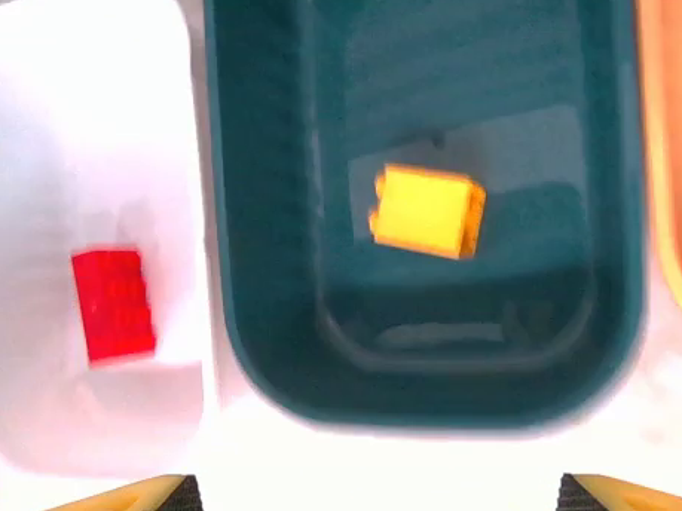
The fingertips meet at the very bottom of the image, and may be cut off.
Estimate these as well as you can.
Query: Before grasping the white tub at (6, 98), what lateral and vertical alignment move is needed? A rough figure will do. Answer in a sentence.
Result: Shift it 8 in to the left and 1 in up.
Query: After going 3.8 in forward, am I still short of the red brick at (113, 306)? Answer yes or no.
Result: yes
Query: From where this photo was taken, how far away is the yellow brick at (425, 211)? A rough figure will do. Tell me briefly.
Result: Roughly 10 in.
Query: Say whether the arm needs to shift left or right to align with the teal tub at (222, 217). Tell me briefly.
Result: Looks like left.
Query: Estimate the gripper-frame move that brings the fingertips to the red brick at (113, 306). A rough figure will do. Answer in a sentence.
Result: Measured from the fingertips in the gripper frame, the red brick at (113, 306) lies 6 in to the left, 3 in down and 8 in forward.
